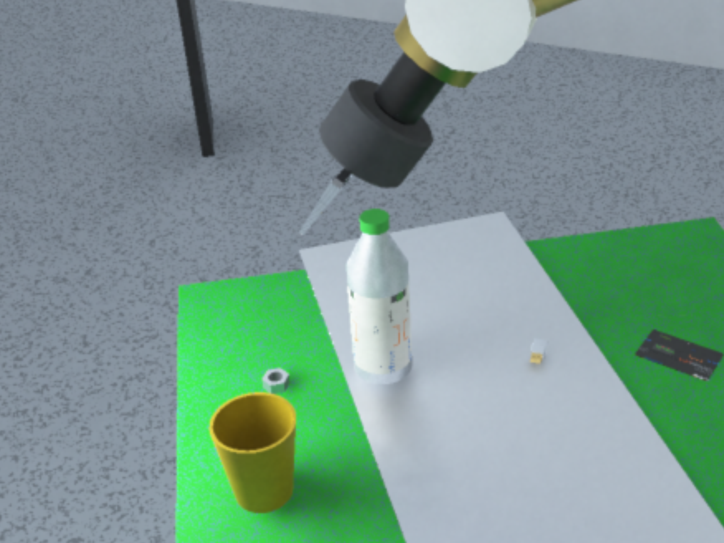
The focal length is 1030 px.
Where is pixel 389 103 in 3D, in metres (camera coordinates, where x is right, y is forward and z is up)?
(0.022, 0.832, 0.135)

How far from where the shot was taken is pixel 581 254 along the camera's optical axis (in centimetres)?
132.5

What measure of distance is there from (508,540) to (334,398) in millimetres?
266

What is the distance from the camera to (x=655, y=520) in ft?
3.156

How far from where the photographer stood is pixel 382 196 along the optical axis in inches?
114.26

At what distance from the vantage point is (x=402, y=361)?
3.717 ft

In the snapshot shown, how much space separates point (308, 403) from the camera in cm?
112.9

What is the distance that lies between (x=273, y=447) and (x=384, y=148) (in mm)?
301

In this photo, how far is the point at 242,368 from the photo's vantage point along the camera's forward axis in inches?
46.56

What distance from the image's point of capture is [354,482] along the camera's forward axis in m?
1.030

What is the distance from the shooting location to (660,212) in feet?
9.031

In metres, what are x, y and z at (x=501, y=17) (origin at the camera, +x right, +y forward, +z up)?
(0.102, 0.751, 0.186)
